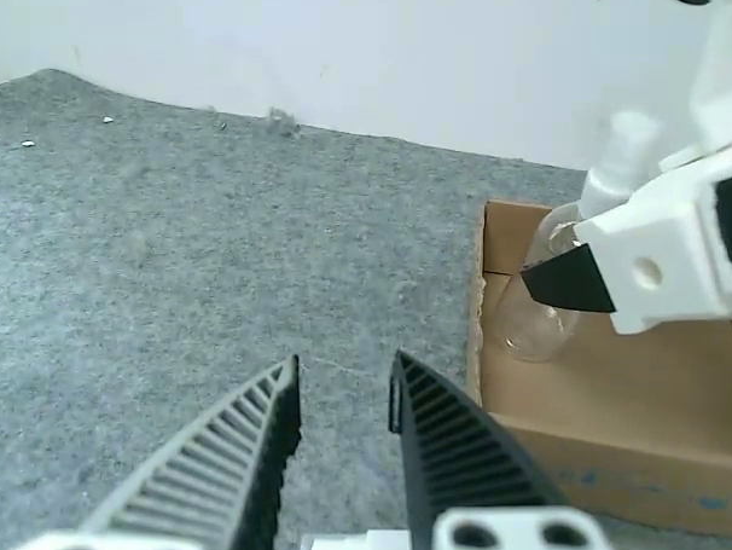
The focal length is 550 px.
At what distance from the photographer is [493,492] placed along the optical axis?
90 millimetres

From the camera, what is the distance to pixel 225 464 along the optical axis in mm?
94

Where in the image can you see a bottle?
[540,314]

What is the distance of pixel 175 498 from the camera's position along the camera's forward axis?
0.087m

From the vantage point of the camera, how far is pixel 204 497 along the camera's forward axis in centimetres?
8.7

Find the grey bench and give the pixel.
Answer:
(155, 229)
